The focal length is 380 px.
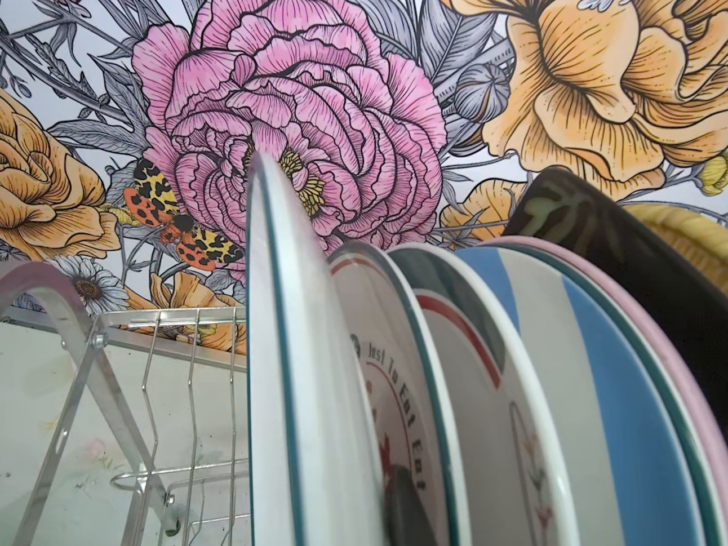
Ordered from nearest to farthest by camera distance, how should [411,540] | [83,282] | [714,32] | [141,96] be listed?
1. [411,540]
2. [714,32]
3. [141,96]
4. [83,282]

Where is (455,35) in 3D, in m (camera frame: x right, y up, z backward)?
(0.079, 0.192, -0.324)

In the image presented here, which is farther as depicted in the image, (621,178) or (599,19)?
(621,178)

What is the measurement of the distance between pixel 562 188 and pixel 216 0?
32.3 cm

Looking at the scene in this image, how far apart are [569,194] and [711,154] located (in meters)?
0.31

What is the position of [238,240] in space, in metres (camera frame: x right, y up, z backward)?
(-0.159, 0.039, -0.484)

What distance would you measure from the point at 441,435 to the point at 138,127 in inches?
17.34

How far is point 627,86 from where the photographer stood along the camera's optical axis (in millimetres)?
334

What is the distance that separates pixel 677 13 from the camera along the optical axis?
0.30 m

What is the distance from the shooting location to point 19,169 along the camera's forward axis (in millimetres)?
453

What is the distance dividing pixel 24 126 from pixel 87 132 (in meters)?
0.07

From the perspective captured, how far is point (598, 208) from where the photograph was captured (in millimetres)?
167

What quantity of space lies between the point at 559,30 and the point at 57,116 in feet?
1.65

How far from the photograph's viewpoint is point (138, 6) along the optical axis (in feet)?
1.10

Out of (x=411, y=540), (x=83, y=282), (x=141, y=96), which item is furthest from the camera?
(x=83, y=282)

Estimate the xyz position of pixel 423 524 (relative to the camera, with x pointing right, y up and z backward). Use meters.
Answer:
(0.012, -0.045, -0.074)

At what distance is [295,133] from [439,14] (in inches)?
6.66

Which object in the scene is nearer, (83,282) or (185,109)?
(185,109)

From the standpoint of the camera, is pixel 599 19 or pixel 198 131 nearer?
pixel 599 19

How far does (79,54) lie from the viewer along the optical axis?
1.204 ft

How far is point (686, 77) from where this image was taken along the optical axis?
32.6cm

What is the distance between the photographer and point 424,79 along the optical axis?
0.35 m

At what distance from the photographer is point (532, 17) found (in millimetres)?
311
